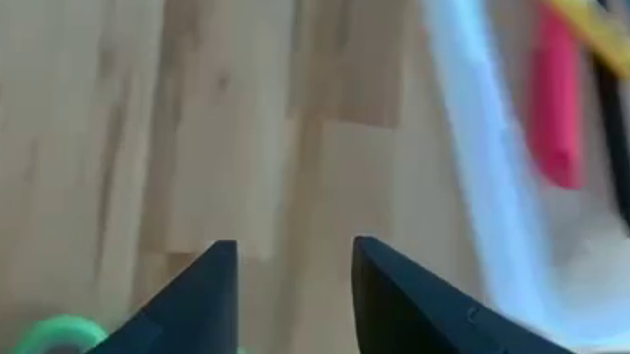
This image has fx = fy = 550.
The three-part move needed to put the fingertips on the pink marker seen at (x=553, y=66) is 10 centimetres to the right, 2 centimetres up and 10 centimetres forward.
In the tool frame, the green-handled scissors seen at (x=54, y=353) is offset from the fingertips by 6 centimetres to the left, 5 centimetres down and 3 centimetres forward.
